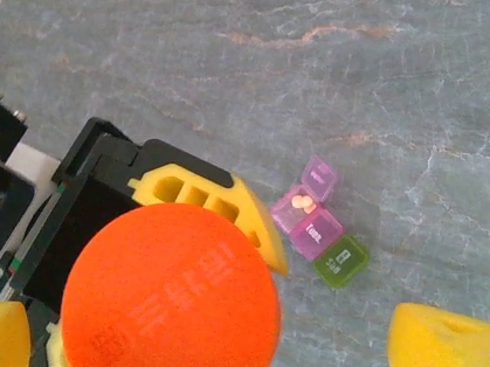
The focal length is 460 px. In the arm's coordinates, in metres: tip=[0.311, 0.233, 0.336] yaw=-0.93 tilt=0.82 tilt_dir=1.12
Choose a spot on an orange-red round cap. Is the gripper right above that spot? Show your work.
Orange-red round cap: at (168, 314)
Where the gripper would land: (227, 320)
Error right in the image ≈ -0.013 m
Error up in the image ≈ 0.001 m
Image right, in the arm's axes = (cos(yaw), sin(yaw)) = (cos(-0.93), sin(-0.93)) = (0.598, -0.802)
Image up, in the arm's axes = (-sin(yaw), cos(yaw)) = (0.802, 0.598)
Move = error right * image right + error up * image up = -0.013 * (0.598, -0.802) + 0.001 * (0.802, 0.598) = (-0.007, 0.011) m
New position = tip + move = (0.311, 0.233) + (-0.007, 0.011) = (0.304, 0.244) m
Length of the move = sqrt((-0.007)^2 + 0.011^2) = 0.013 m
Lined up (within 0.02 m)? 0.013 < 0.02, so yes
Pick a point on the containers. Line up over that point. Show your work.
Containers: at (317, 226)
Where the gripper would land: (227, 320)
Error right in the image ≈ -0.045 m, ignoring height (the point only appears right of the landing spot because of the viewpoint)
Error up in the image ≈ 0.046 m
Image right, in the arm's axes = (cos(yaw), sin(yaw)) = (cos(-0.93), sin(-0.93)) = (0.598, -0.802)
Image up, in the arm's axes = (-sin(yaw), cos(yaw)) = (0.802, 0.598)
Move = error right * image right + error up * image up = -0.045 * (0.598, -0.802) + 0.046 * (0.802, 0.598) = (0.010, 0.064) m
New position = tip + move = (0.311, 0.233) + (0.010, 0.064) = (0.321, 0.297) m
Length of the move = sqrt(0.010^2 + 0.064^2) = 0.065 m
Lined up to begin with (within 0.02 m)? 0.065 >= 0.02, so no
